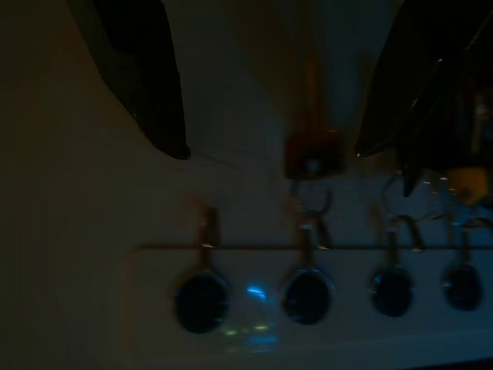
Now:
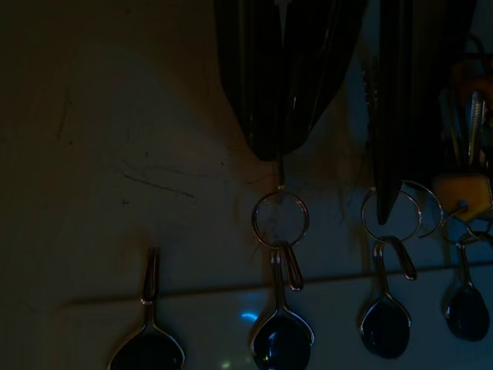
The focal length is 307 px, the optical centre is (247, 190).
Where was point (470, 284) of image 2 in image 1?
[469, 263]
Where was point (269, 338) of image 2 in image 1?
[297, 290]
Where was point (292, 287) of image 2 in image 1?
[319, 250]
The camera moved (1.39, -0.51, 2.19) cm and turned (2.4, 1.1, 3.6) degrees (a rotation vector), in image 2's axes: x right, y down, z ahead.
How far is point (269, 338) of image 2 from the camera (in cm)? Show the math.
Same point in image 1: (297, 290)
Lens distortion: small
Corrected for the turn = (297, 290) rotated by (-2.4, -1.1, -3.6) degrees = (298, 301)
Parallax in y = 301 − 338 = -37 px
Pixels from centre = 301 − 190 = 111 px
Depth = (focal length × move down − pixels from centre × move ahead) / parallax = (307 × (-0.51) − 111 × 2.19) / (-37) = (-156.57 − 243.09) / (-37) = -399.66 / (-37) = 10.8 cm
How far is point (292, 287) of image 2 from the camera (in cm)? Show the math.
Same point in image 1: (319, 250)
Lens distortion: small
Corrected for the turn = (319, 250) rotated by (-2.4, -1.1, -3.6) degrees = (317, 259)
Parallax in y = 259 − 287 = -28 px
Pixels from centre = 259 − 190 = 69 px
Depth = (focal length × move down − pixels from centre × move ahead) / parallax = (307 × (-0.51) − 69 × 2.19) / (-28) = (-156.57 − 151.11) / (-28) = -307.68 / (-28) = 11.0 cm
